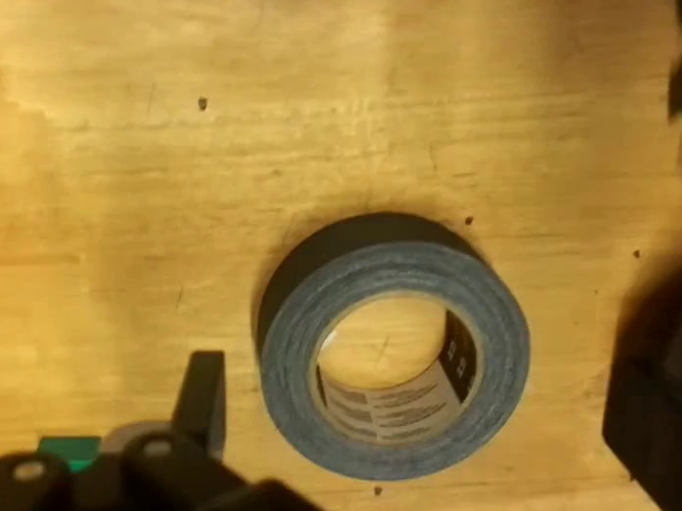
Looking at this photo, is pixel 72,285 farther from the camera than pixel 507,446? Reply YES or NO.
NO
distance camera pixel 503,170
Its depth is about 14.2 inches.
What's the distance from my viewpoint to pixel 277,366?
The camera is 12.9 inches from pixel 277,366.
